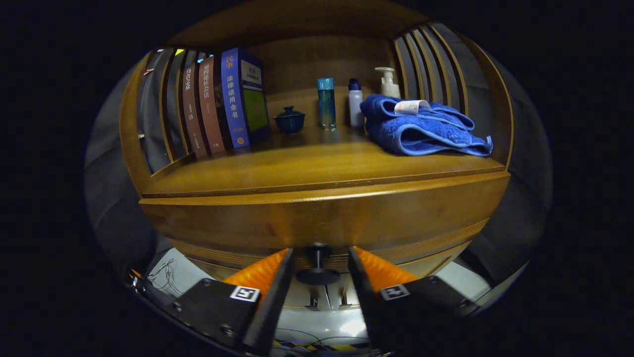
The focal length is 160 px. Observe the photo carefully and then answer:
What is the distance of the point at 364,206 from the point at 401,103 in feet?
0.495

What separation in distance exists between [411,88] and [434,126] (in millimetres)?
339

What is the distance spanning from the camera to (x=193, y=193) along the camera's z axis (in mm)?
131

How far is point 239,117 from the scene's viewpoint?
25.7cm

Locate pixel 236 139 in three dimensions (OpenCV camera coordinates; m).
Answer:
(-0.166, -0.104, 0.278)

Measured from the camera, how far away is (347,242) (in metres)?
0.137

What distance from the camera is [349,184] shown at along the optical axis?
122 millimetres

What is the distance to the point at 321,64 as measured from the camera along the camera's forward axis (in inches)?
13.83

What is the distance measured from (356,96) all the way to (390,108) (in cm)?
18.1

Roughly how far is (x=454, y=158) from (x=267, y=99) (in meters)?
0.488

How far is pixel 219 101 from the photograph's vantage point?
24.0cm

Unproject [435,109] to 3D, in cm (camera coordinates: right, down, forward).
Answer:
(15.5, -11.8, 15.5)

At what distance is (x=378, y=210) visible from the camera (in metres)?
0.120

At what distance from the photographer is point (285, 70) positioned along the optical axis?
1.179ft

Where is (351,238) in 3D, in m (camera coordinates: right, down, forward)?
(0.027, 0.054, 0.134)

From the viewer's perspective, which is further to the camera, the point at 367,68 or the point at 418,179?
the point at 367,68

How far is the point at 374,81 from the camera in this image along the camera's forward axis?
37.8 centimetres

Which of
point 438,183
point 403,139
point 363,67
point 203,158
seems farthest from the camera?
point 363,67

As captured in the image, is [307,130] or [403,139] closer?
[403,139]

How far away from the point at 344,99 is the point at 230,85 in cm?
32.5

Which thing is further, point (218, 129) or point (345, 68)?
point (345, 68)

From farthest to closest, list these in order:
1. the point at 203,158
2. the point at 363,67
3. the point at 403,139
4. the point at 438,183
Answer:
the point at 363,67
the point at 203,158
the point at 403,139
the point at 438,183

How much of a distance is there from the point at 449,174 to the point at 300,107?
1.459 ft
